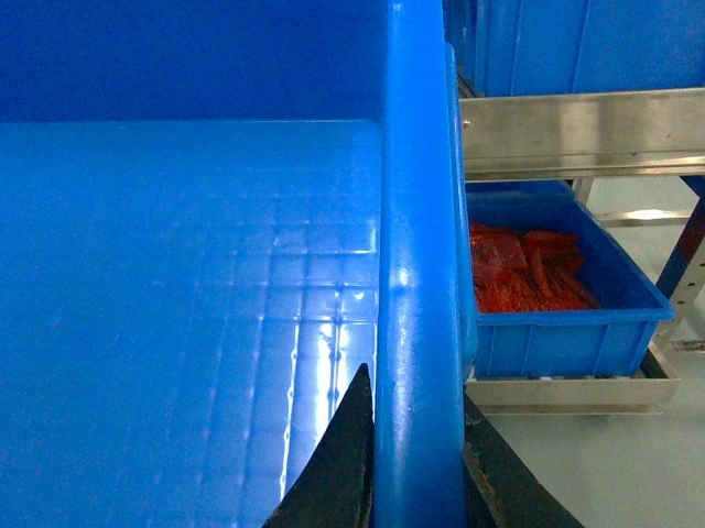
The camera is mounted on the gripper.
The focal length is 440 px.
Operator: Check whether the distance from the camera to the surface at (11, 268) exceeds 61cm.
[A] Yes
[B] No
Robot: [B] No
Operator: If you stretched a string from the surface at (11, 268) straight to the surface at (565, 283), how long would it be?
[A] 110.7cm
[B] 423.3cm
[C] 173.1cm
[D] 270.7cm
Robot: [A] 110.7cm
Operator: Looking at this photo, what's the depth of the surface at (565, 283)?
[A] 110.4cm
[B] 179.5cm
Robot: [A] 110.4cm
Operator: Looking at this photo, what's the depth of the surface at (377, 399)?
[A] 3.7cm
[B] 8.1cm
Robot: [B] 8.1cm
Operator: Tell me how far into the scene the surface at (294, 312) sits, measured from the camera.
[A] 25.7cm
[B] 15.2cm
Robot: [A] 25.7cm
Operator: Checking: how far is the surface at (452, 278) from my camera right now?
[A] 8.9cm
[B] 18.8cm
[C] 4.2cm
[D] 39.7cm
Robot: [A] 8.9cm
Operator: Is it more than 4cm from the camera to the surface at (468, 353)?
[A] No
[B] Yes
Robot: [B] Yes
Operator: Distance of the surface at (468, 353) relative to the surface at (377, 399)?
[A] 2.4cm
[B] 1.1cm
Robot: [A] 2.4cm
